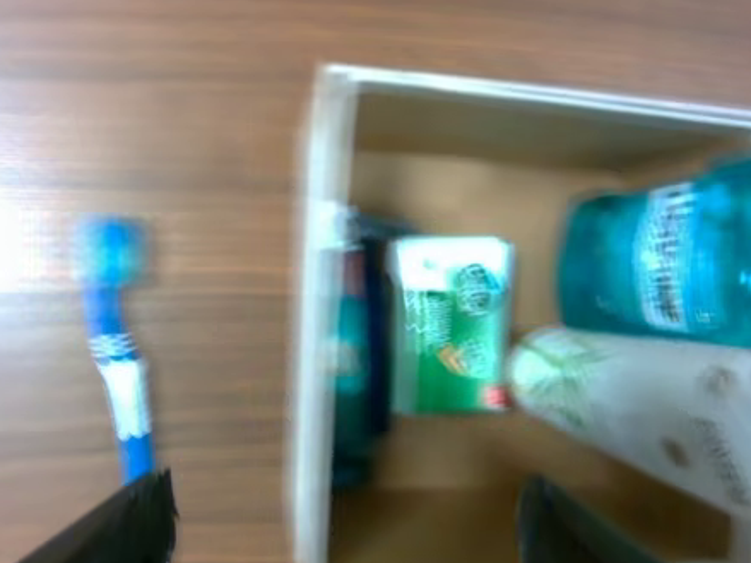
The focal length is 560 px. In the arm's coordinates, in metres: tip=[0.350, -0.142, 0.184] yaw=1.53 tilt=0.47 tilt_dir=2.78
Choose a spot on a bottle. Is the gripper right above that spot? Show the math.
Bottle: pixel (721, 259)
Spot straight below the gripper: (299, 390)
Gap right in the image ≈ 0.149 m
Gap up in the image ≈ 0.048 m
Image right, in the arm's axes = (cos(yaw), sin(yaw)) = (cos(1.53), sin(1.53)) = (0.041, 0.999)
Image up, in the arm's axes = (-sin(yaw), cos(yaw)) = (-0.999, 0.041)
Move = gap right · image right + gap up · image up = 0.149 · (0.041, 0.999) + 0.048 · (-0.999, 0.041) = (-0.042, 0.151) m
Target = tip + move = (0.350, -0.142) + (-0.042, 0.151) = (0.308, 0.009) m
Length of the move = √((-0.042)² + 0.151²) = 0.157 m
Lined up (within 0.02 m)? 0.157 ≥ 0.02, so no
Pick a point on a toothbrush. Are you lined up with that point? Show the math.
Toothbrush: pixel (110, 257)
Spot straight below the gripper: (299, 390)
Gap right in the image ≈ -0.087 m
Gap up in the image ≈ 0.052 m
Image right, in the arm's axes = (cos(yaw), sin(yaw)) = (cos(1.53), sin(1.53)) = (0.041, 0.999)
Image up, in the arm's axes = (-sin(yaw), cos(yaw)) = (-0.999, 0.041)
Move = gap right · image right + gap up · image up = -0.087 · (0.041, 0.999) + 0.052 · (-0.999, 0.041) = (-0.056, -0.085) m
Target = tip + move = (0.350, -0.142) + (-0.056, -0.085) = (0.294, -0.227) m
Length of the move = √((-0.056)² + (-0.085)²) = 0.102 m
Lined up (within 0.02 m)? 0.102 ≥ 0.02, so no
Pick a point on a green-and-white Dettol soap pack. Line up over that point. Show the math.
Green-and-white Dettol soap pack: pixel (447, 269)
Spot straight below the gripper: (299, 390)
Gap right in the image ≈ 0.078 m
Gap up in the image ≈ 0.047 m
Image right, in the arm's axes = (cos(yaw), sin(yaw)) = (cos(1.53), sin(1.53)) = (0.041, 0.999)
Image up, in the arm's axes = (-sin(yaw), cos(yaw)) = (-0.999, 0.041)
Move = gap right · image right + gap up · image up = 0.078 · (0.041, 0.999) + 0.047 · (-0.999, 0.041) = (-0.044, 0.080) m
Target = tip + move = (0.350, -0.142) + (-0.044, 0.080) = (0.306, -0.062) m
Length of the move = √((-0.044)² + 0.080²) = 0.091 m
Lined up before the move (within 0.02 m)? 0.091 ≥ 0.02, so no
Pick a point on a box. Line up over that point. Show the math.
Box: pixel (459, 154)
Spot straight below the gripper: (299, 390)
Gap right in the image ≈ 0.090 m
Gap up in the image ≈ 0.110 m
Image right, in the arm's axes = (cos(yaw), sin(yaw)) = (cos(1.53), sin(1.53)) = (0.041, 0.999)
Image up, in the arm's axes = (-sin(yaw), cos(yaw)) = (-0.999, 0.041)
Move = gap right · image right + gap up · image up = 0.090 · (0.041, 0.999) + 0.110 · (-0.999, 0.041) = (-0.106, 0.094) m
Target = tip + move = (0.350, -0.142) + (-0.106, 0.094) = (0.244, -0.048) m
Length of the move = √((-0.106)² + 0.094²) = 0.142 m
Lined up before the move (within 0.02 m)? 0.142 ≥ 0.02, so no
